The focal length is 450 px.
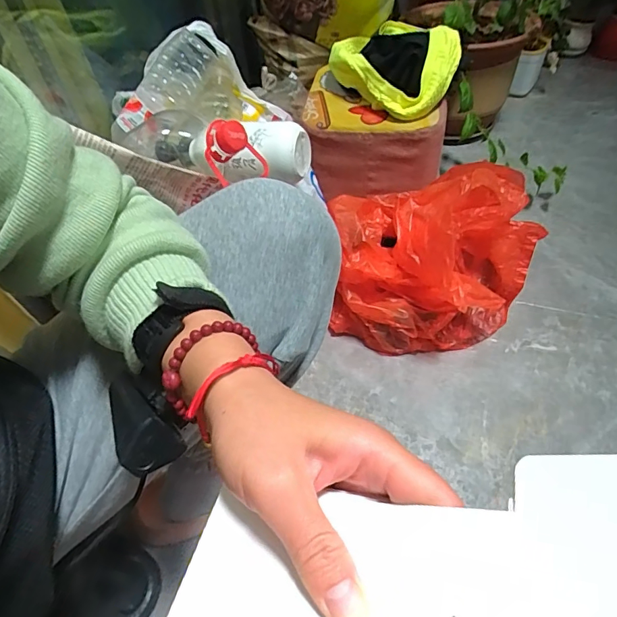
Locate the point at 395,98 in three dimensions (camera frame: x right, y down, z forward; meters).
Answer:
(0.146, -0.352, 0.748)

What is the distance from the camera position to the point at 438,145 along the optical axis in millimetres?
781

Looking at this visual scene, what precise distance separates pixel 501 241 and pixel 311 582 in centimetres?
66.5

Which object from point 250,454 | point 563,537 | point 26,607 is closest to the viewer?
point 563,537

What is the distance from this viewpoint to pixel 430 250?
0.664 m

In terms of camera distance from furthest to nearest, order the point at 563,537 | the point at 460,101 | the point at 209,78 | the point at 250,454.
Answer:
the point at 460,101, the point at 209,78, the point at 250,454, the point at 563,537

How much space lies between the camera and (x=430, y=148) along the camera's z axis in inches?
31.00

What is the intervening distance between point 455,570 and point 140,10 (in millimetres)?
1242

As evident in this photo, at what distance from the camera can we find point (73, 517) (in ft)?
1.202

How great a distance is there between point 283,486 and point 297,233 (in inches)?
8.67

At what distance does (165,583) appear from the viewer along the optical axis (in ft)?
1.813

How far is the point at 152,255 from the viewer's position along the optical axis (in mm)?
283

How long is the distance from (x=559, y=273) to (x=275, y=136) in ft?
2.047

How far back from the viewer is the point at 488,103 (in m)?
1.140

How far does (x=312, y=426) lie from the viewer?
0.181 metres

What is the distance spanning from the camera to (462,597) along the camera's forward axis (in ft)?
0.431

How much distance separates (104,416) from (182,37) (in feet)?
1.650

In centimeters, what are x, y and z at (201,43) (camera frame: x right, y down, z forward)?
(-14.4, -35.8, 60.1)

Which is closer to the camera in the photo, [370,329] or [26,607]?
[26,607]

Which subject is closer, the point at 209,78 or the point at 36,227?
the point at 36,227

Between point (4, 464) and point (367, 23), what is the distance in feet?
3.141

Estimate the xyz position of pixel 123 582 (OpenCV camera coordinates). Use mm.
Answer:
(-212, 314, 511)
